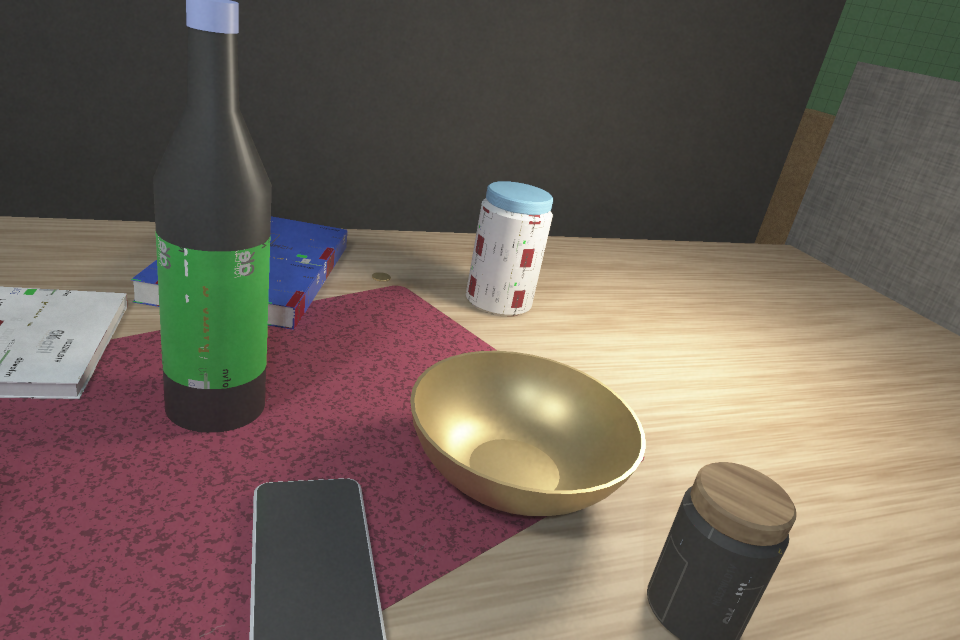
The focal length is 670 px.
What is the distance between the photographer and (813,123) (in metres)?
2.27

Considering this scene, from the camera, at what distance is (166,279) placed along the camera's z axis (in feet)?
1.51

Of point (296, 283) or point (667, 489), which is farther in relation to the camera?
point (296, 283)

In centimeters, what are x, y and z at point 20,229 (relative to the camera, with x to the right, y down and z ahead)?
(-52.6, -10.4, 76.5)

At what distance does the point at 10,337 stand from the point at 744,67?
3.730 ft

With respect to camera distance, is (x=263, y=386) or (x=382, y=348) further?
(x=382, y=348)

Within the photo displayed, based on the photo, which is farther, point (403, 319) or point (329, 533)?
point (403, 319)

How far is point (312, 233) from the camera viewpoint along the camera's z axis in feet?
2.74

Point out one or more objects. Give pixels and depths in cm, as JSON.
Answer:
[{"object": "jar", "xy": [720, 552], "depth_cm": 37.5}]

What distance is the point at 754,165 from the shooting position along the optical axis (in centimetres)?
127.1

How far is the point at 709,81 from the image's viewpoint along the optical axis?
114.9 centimetres

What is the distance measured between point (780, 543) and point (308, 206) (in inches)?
32.35

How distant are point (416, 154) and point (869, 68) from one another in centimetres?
76.4

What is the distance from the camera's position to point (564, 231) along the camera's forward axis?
119.4 centimetres

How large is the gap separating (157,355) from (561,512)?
0.38 m

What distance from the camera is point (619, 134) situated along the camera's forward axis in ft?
3.73

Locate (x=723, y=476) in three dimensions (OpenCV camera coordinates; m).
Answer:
(0.146, 0.094, 0.399)

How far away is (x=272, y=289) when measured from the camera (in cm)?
68.3
